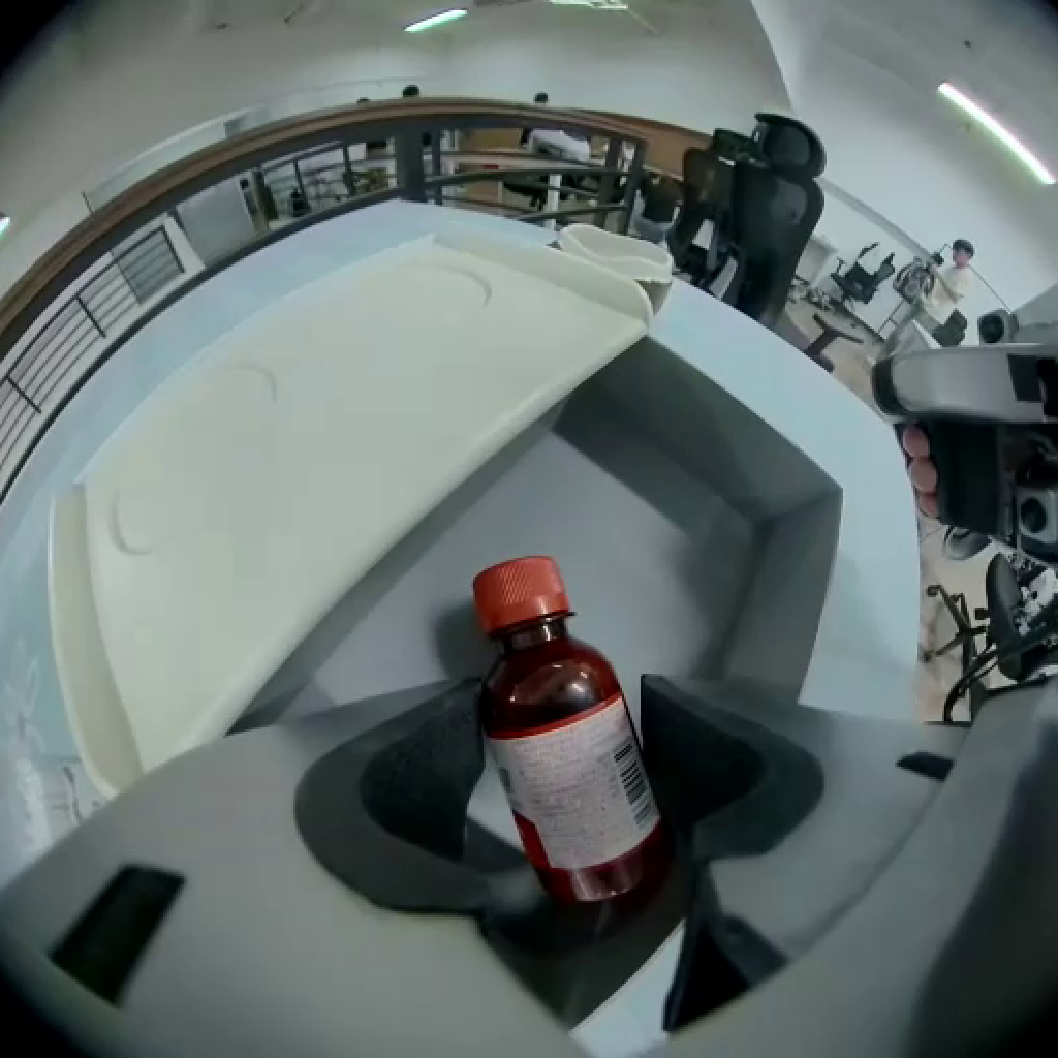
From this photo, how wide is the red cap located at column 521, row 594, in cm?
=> 1.8 cm
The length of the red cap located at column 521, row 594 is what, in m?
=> 0.028 m
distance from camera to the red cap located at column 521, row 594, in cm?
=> 8.7 cm
